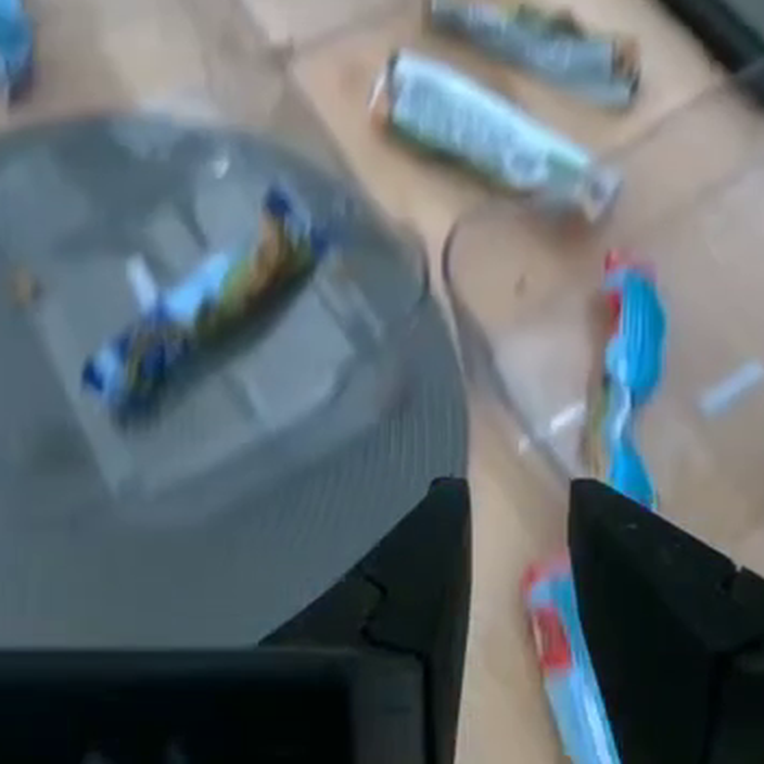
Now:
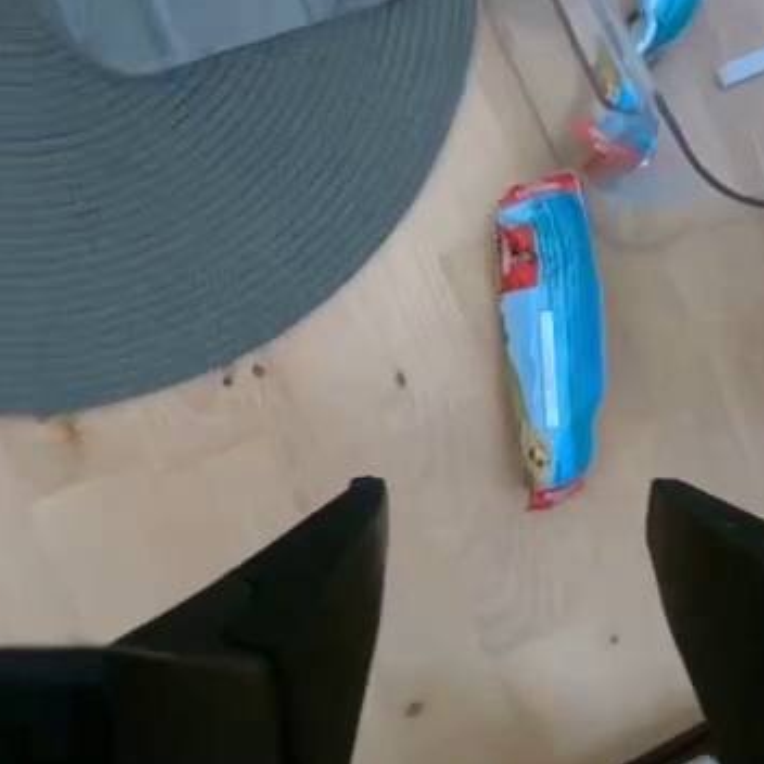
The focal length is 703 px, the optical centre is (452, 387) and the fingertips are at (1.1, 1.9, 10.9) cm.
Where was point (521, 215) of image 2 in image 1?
[543, 595]
